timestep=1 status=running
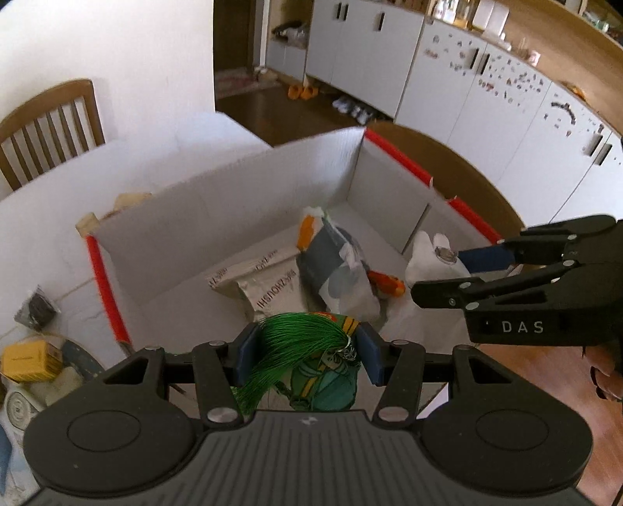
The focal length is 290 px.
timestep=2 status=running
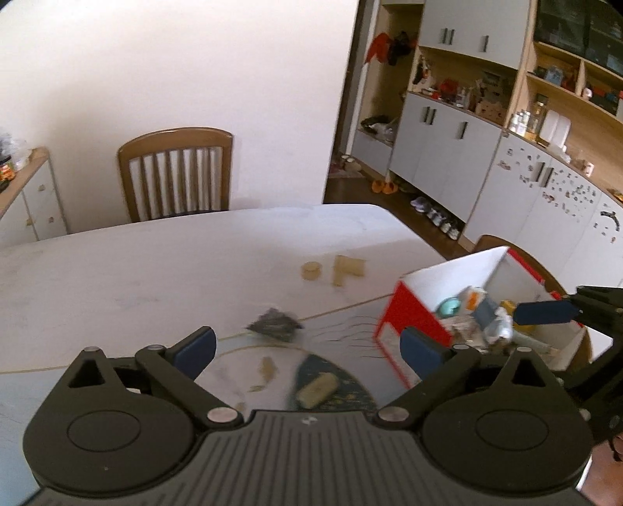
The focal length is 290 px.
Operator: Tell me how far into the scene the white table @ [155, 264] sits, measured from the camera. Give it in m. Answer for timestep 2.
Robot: 0.424 meters
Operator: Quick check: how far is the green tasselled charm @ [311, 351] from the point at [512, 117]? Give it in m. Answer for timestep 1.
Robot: 1.693 meters
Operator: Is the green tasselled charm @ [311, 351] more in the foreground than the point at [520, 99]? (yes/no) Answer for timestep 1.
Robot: Yes
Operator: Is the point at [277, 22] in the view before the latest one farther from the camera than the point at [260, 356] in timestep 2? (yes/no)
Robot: Yes
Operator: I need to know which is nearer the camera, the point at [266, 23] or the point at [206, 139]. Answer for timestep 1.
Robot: The point at [206, 139]
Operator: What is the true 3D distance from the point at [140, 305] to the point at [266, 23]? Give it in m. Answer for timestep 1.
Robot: 2.973 meters
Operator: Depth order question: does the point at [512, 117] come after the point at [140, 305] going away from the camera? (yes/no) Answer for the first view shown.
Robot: Yes
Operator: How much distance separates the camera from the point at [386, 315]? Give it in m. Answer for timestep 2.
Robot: 0.344 meters
